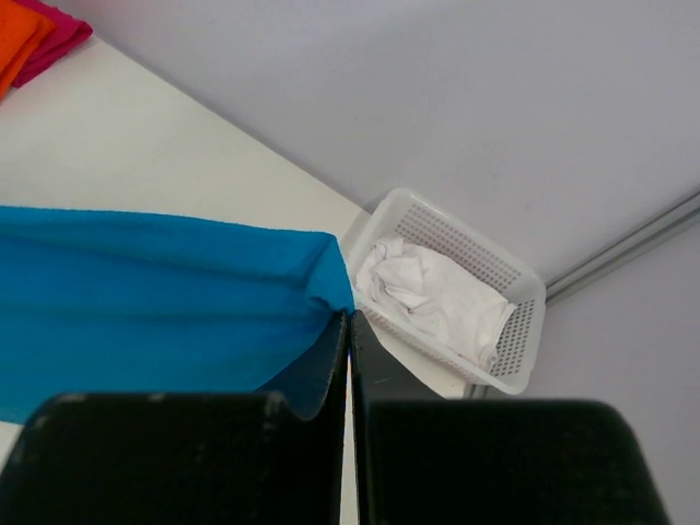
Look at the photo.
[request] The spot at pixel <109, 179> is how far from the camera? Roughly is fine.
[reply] The depth is 71 cm.
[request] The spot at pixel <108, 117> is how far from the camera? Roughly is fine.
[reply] The depth is 77 cm.
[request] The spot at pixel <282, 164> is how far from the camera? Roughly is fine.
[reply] The depth is 86 cm.
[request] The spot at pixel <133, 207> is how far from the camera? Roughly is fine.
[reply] The depth is 70 cm.
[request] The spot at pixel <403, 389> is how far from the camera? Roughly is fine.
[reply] The depth is 8 cm.
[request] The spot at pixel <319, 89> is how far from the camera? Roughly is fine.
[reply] The depth is 73 cm.
